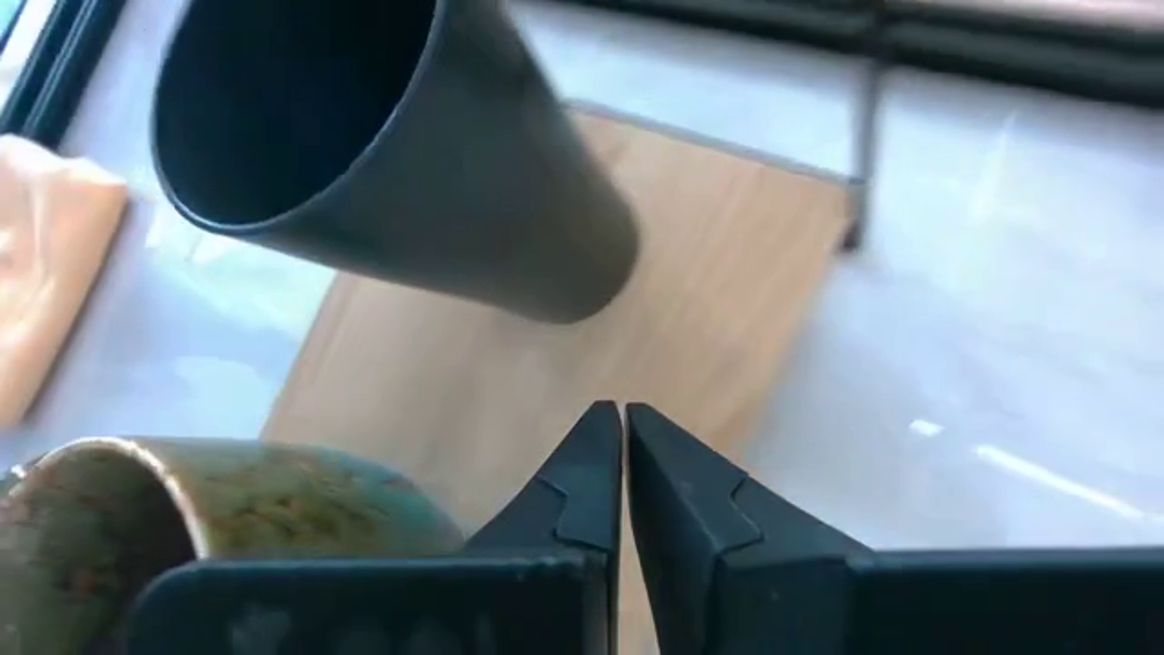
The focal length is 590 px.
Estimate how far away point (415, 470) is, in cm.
23.7
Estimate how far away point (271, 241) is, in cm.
11.0
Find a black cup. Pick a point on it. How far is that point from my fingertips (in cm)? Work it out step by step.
Where the fingertips would meet: at (638, 429), depth ≈ 10.9 cm
Black cup: at (366, 175), depth ≈ 10.2 cm
Ahead = object depth − fingertip depth = 10.2 − 10.9 = -0.7 cm
Right of the fingertips ≈ -4.8 cm
Down from the fingertips ≈ -4.5 cm
Total distance = √(ahead² + right² + down²) = √((-0.7)² + (-4.8)² + (-4.5)²) = 6.6 cm
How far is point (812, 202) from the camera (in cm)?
19.2
